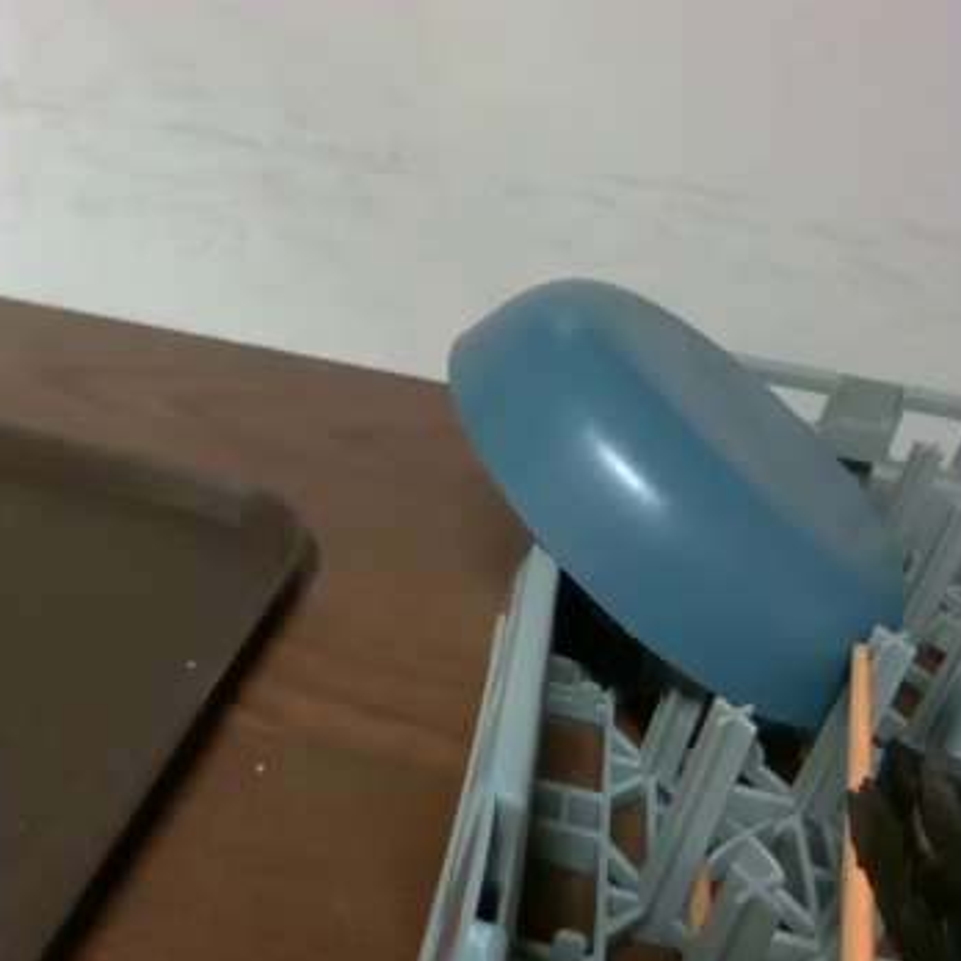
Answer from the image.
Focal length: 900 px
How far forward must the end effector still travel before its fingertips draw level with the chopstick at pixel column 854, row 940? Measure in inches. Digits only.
3.1
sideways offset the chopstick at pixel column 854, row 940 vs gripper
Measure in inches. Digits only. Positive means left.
-4.2
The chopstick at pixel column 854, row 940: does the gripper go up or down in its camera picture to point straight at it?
down
